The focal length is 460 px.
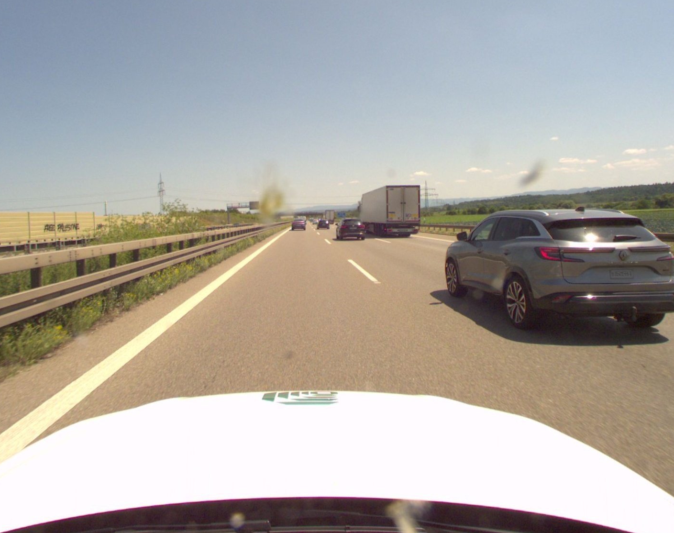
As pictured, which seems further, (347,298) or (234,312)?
(347,298)

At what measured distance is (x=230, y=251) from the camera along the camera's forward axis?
1895 centimetres

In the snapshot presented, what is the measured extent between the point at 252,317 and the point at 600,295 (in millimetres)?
4650

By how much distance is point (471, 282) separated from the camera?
8.17m

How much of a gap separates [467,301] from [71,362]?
21.4ft

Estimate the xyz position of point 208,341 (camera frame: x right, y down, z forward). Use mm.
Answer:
(-1676, 939, 5989)

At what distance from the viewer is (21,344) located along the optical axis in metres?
5.09

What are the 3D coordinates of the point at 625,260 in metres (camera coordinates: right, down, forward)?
(2.77, -0.08, 4.80)

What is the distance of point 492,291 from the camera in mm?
7581

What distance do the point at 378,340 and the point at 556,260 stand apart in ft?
7.45

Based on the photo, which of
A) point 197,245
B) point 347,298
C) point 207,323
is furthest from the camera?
point 197,245

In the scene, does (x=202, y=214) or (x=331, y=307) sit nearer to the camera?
(x=331, y=307)

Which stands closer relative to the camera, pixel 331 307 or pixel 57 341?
pixel 57 341

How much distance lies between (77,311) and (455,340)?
5.43 m

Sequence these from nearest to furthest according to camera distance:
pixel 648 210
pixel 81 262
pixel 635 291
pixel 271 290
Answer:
pixel 635 291, pixel 648 210, pixel 81 262, pixel 271 290

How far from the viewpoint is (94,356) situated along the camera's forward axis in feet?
17.3

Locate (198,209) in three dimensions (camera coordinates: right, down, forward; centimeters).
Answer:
(-498, -200, 1603)

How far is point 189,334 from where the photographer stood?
6.29 meters

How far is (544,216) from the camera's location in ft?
20.4

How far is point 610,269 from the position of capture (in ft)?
15.8

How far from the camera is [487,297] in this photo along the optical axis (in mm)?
7686

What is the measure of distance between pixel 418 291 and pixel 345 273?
3371 mm

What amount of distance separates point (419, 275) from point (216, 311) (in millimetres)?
6460
